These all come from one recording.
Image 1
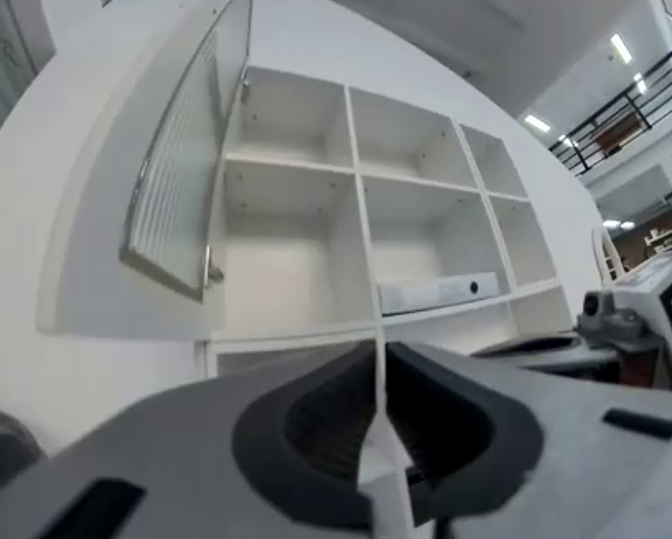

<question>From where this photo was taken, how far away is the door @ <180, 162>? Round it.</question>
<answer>22 centimetres.</answer>
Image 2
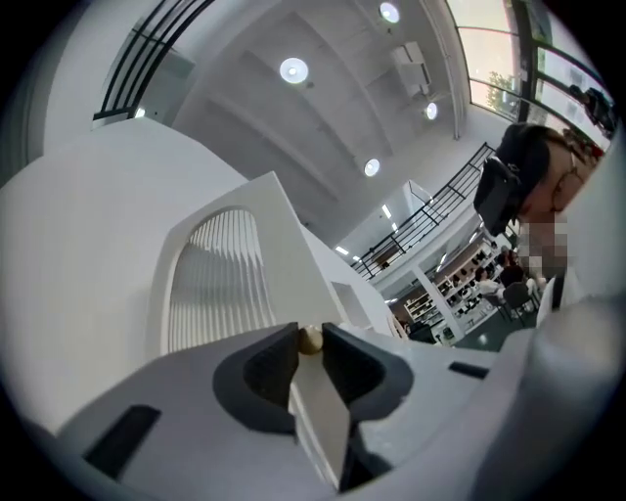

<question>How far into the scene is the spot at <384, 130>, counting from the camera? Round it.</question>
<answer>358 centimetres.</answer>
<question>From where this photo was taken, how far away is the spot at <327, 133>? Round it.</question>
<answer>358 centimetres.</answer>
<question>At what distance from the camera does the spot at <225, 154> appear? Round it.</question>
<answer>324 centimetres.</answer>
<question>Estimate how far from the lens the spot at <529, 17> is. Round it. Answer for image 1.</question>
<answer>218 centimetres.</answer>
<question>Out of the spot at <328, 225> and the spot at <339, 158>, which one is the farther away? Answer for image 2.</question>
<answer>The spot at <328, 225>.</answer>
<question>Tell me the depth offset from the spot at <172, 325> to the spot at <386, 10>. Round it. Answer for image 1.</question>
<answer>256 centimetres.</answer>
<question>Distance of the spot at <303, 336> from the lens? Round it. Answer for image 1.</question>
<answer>39 centimetres.</answer>
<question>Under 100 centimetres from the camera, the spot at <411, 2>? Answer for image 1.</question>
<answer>Nope.</answer>
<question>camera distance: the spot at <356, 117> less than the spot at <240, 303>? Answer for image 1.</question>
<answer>Nope.</answer>
